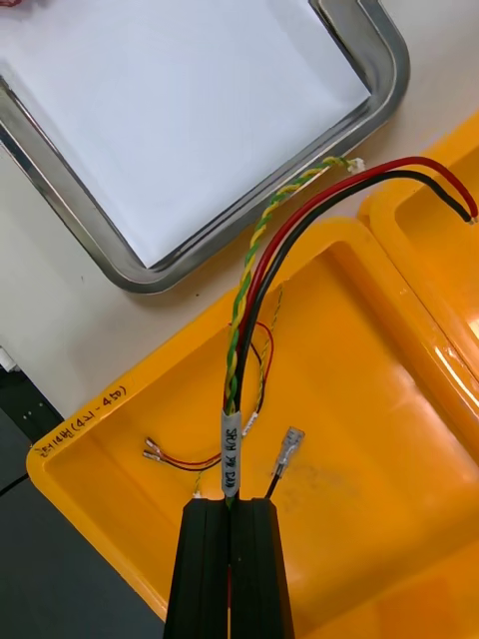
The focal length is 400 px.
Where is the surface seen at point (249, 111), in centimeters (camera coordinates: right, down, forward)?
(1.4, -15.5, 29.2)

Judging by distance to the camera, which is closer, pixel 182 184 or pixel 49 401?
pixel 182 184

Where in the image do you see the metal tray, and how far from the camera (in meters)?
[149,271], 0.315 meters

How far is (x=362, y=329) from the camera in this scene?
32.2 cm

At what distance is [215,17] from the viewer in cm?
28.0

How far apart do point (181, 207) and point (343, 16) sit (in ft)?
0.564

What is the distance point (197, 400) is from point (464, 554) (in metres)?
0.281

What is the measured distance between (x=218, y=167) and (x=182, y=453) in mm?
247

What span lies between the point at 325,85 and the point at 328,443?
28.6 cm

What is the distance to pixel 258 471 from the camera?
1.162 ft

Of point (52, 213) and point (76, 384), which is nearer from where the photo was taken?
point (52, 213)

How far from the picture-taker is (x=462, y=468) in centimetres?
34.2

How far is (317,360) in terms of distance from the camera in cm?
33.0

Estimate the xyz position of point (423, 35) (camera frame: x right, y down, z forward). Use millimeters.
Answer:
(137, -202, 277)

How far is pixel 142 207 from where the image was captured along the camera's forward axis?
0.312 metres

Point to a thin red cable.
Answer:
(187, 463)

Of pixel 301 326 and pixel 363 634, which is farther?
pixel 363 634

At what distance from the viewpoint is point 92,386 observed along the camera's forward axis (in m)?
0.357

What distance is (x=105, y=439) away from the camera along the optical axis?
35.9 cm
